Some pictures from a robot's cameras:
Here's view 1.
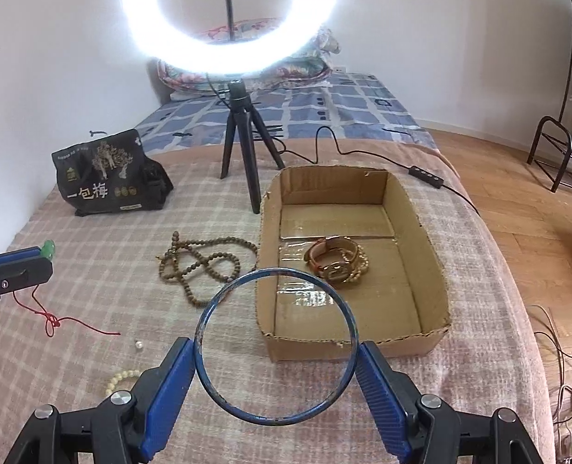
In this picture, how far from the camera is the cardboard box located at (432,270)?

Roughly 262 mm

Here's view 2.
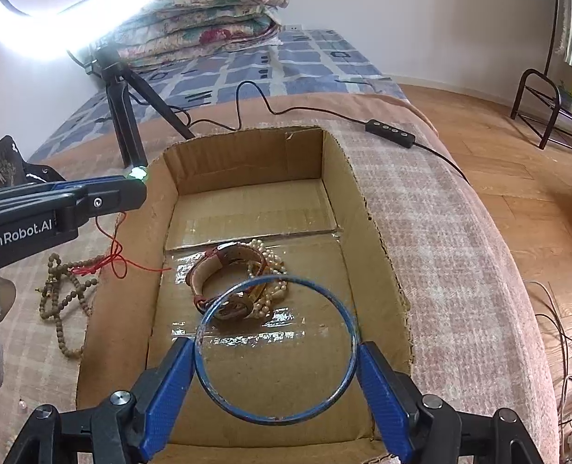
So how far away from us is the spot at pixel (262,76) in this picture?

Roughly 619 mm

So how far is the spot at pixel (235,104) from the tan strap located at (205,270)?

Roughly 358 mm

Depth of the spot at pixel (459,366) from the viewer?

Roughly 160 mm

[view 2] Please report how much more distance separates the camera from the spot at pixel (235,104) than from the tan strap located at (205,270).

Roughly 249 mm

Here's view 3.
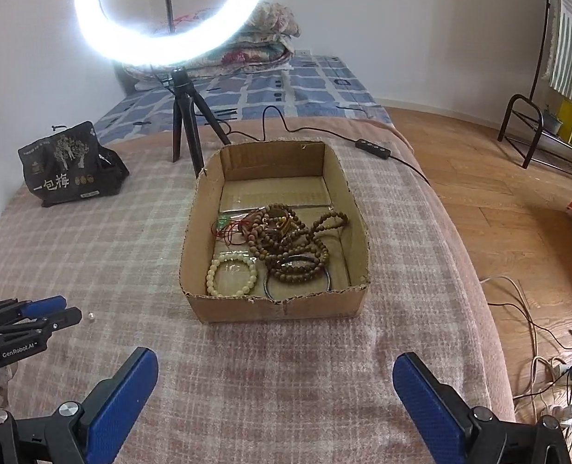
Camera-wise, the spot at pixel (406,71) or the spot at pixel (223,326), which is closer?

The spot at pixel (223,326)

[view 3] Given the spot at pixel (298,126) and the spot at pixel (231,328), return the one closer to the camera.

The spot at pixel (231,328)

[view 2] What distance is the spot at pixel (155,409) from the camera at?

Roughly 61 mm

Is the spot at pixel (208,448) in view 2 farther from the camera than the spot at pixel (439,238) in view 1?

No

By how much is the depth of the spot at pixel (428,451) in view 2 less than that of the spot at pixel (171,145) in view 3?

521 mm

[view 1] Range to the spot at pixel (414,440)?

Roughly 54 mm

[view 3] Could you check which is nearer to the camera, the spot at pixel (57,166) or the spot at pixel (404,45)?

The spot at pixel (57,166)

